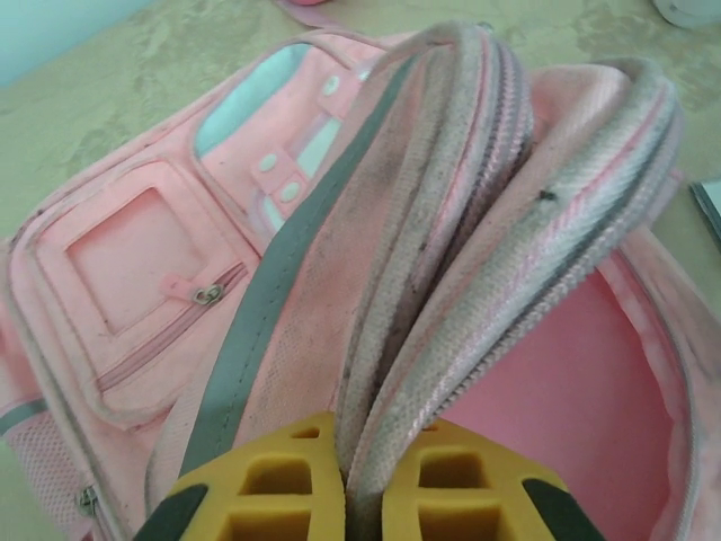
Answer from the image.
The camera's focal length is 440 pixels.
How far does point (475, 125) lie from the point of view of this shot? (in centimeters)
7.9
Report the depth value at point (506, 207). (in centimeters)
7.1
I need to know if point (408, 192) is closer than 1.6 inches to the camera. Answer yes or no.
no
